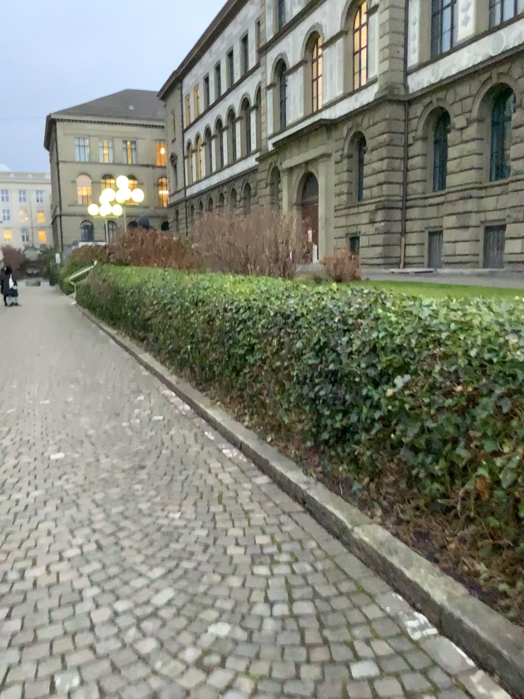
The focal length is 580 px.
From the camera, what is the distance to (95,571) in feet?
9.00

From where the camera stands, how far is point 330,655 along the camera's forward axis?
213 centimetres

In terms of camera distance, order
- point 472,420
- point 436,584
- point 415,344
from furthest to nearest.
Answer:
point 415,344
point 472,420
point 436,584

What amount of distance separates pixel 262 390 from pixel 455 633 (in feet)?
9.56

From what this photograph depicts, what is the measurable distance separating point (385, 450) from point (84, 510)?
180 cm

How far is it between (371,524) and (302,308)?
2.05m

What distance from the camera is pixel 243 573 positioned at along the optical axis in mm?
2695

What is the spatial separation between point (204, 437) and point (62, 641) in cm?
266

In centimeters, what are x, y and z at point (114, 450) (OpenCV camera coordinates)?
(-114, 85, 451)

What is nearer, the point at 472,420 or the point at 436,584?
the point at 436,584

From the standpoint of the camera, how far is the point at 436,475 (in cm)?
281

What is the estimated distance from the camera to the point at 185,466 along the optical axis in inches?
163

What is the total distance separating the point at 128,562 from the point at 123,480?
1122 millimetres

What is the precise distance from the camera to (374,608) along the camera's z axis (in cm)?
240

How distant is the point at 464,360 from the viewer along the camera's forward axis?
2822 millimetres

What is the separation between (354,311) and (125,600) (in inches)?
93.4

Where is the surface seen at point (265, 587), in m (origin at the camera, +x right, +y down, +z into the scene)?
(0.02, 1.10, 2.58)

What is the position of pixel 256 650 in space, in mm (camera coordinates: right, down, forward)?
(-16, 1159, 2172)

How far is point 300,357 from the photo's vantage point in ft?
14.0

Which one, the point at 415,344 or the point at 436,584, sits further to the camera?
the point at 415,344

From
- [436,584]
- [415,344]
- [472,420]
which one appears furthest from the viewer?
[415,344]

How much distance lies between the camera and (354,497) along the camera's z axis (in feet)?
10.9
